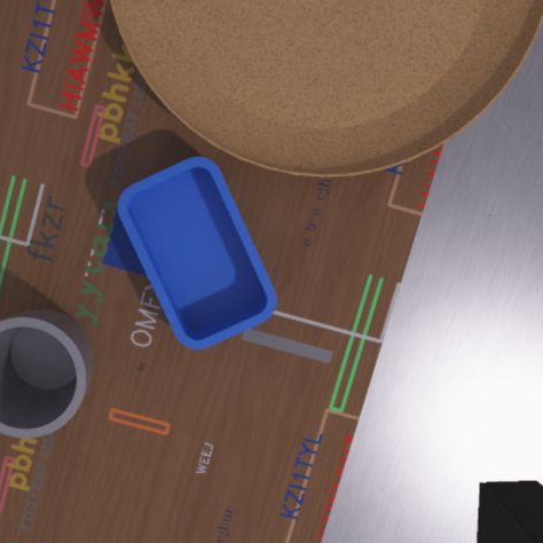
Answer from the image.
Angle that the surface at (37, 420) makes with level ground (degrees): 88
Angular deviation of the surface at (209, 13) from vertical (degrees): 90
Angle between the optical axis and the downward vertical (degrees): 8
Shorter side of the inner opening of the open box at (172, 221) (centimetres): 4.8
